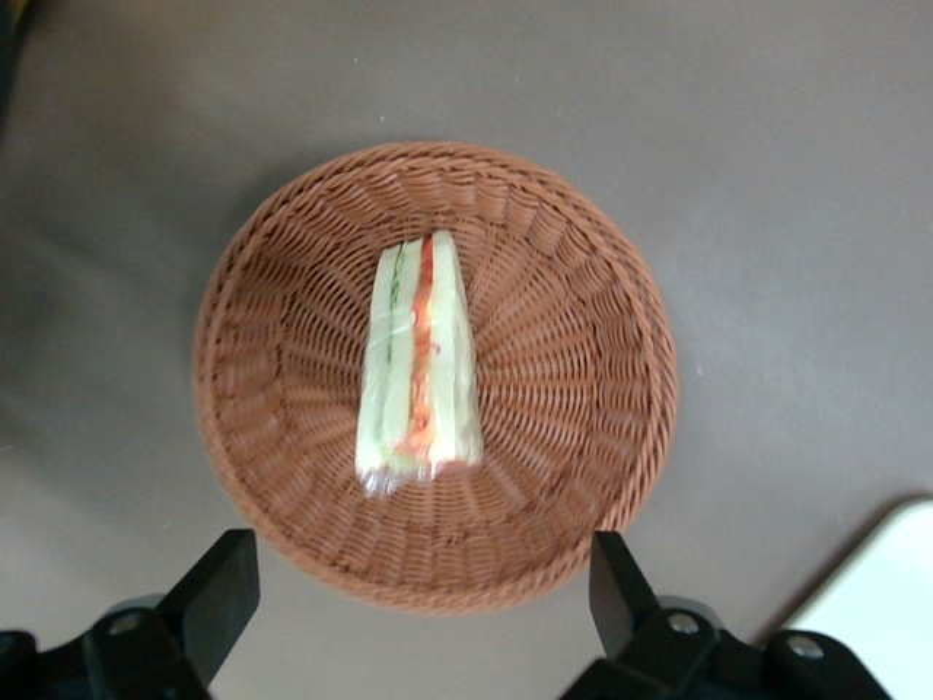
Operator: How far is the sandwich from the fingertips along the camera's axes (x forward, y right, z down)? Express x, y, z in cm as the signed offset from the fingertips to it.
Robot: (12.6, -1.3, -4.8)
